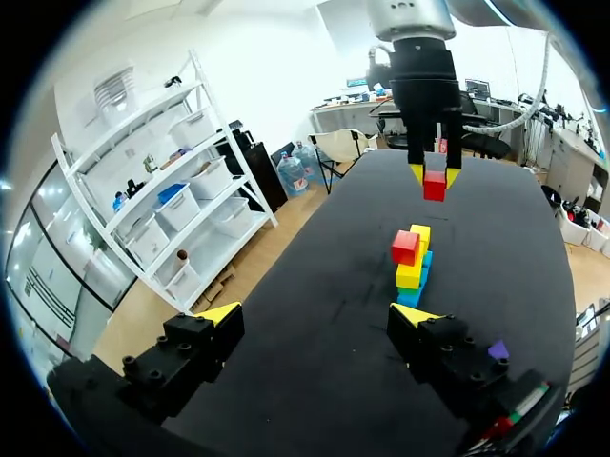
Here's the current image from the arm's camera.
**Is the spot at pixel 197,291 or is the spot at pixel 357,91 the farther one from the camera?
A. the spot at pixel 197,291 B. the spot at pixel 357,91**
B

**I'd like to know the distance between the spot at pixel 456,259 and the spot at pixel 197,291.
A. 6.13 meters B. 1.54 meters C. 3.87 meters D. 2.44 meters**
B

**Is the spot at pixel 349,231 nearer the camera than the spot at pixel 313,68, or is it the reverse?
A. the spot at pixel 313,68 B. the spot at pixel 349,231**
B

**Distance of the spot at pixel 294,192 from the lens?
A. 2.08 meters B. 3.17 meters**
A

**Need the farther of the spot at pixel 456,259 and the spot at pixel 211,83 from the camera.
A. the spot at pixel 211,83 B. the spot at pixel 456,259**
A

